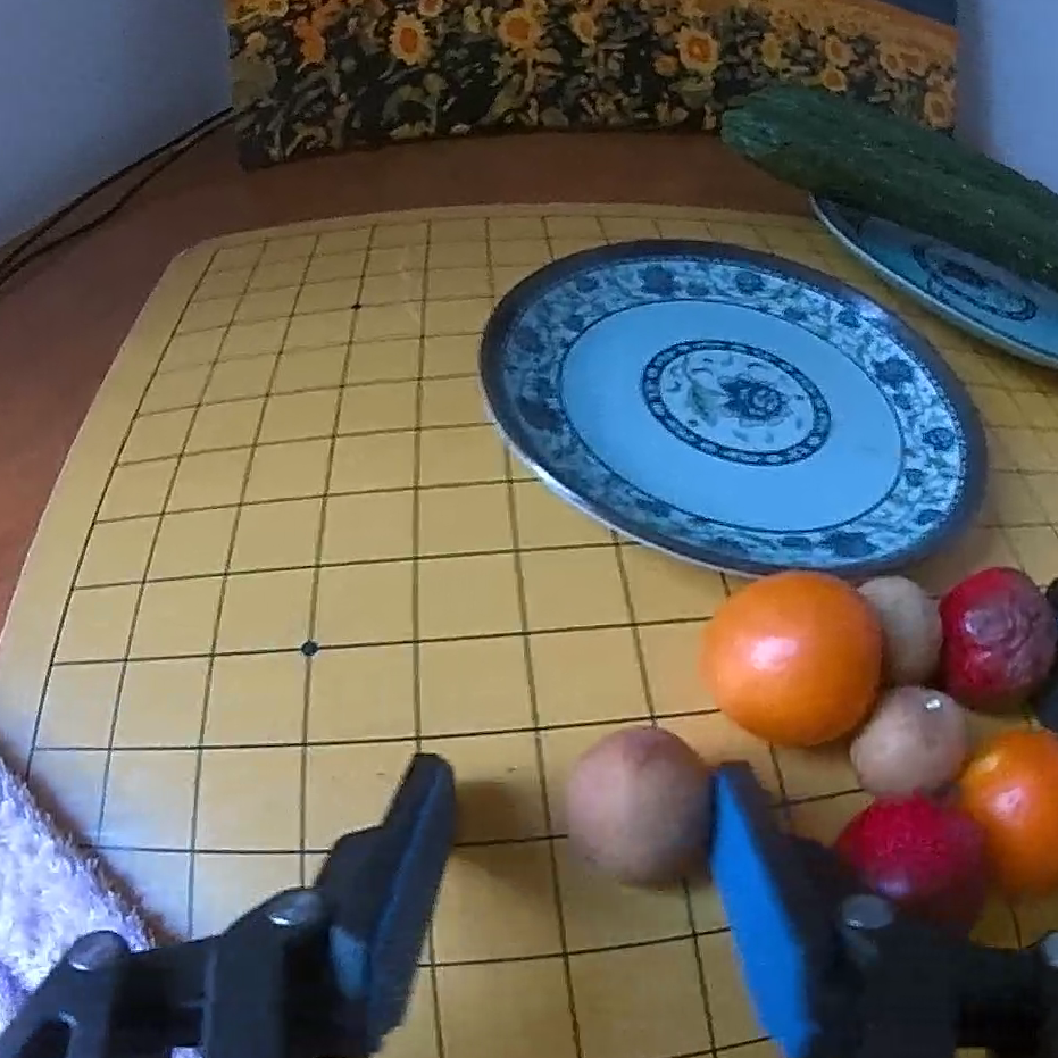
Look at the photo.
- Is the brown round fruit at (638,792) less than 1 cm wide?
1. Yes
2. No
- 2
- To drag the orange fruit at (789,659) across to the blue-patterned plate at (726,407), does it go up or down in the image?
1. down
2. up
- 2
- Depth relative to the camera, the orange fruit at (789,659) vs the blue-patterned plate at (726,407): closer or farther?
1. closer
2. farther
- 1
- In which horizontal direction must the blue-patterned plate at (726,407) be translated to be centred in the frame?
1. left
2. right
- 1
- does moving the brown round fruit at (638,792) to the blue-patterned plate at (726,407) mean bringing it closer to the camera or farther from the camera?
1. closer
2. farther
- 2
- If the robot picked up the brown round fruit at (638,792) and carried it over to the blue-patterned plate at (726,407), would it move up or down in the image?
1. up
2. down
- 1
